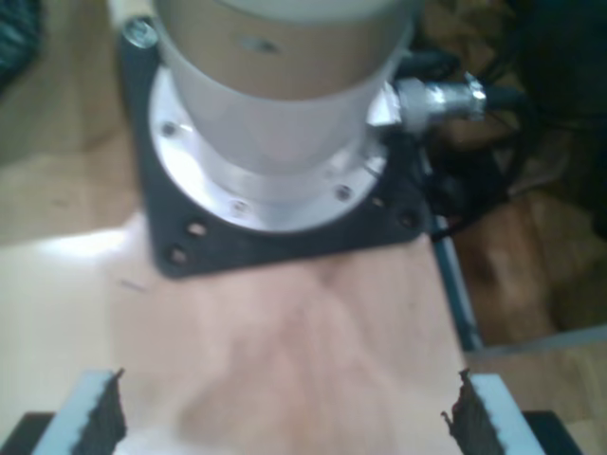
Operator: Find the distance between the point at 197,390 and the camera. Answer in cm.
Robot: Roughly 27.9 cm from the viewpoint.
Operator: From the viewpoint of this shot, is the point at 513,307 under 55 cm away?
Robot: no
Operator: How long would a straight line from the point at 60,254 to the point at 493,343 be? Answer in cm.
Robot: Just about 92.1 cm.
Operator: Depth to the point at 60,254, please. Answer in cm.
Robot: It's roughly 29.0 cm from the lens.
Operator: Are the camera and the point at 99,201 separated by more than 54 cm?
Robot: no
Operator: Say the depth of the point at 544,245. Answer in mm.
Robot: The camera is 1119 mm from the point at 544,245.
